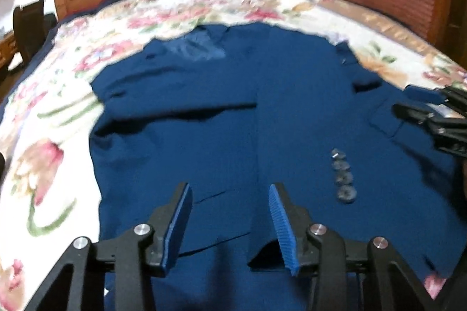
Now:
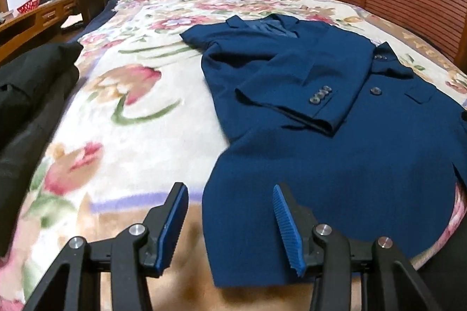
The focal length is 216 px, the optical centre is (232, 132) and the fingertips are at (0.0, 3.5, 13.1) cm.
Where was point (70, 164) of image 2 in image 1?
[8, 284]
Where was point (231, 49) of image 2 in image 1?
[123, 113]
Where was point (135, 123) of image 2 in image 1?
[42, 234]
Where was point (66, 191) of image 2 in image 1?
[12, 310]
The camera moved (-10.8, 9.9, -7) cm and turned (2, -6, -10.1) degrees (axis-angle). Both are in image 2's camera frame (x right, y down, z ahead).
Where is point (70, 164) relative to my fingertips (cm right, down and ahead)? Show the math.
In image 1: (8, 284)
Lens distortion: too large to triangulate
Depth by eye ≈ 18.3 cm
Right of the camera ≈ -17.4 cm
Down from the camera ≈ 3.5 cm
From the fingertips = (right, down, depth) - fingertips = (-17.4, 3.5, 18.3) - (0.0, 3.5, 13.1) = (-17.4, 0.0, 5.2) cm
Between the fingers? no
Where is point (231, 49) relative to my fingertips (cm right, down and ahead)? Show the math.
In image 1: (123, 113)
Lens distortion: too large to triangulate
Depth by eye ≈ 33.6 cm
Right of the camera ≈ -0.1 cm
Down from the camera ≈ -13.5 cm
From the fingertips = (right, down, depth) - fingertips = (-0.1, -13.5, 33.6) - (0.0, 3.5, 13.1) = (-0.1, -17.0, 20.5) cm
Between the fingers? no
